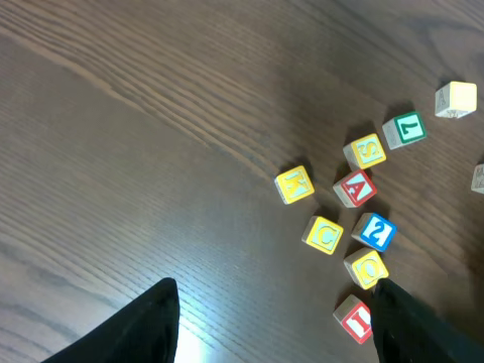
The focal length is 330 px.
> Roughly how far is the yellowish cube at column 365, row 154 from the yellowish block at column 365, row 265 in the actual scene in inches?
4.4
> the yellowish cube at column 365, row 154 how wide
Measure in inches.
1.4
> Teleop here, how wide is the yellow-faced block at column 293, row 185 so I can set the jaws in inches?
1.3
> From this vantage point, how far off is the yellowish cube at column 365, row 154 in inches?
13.3
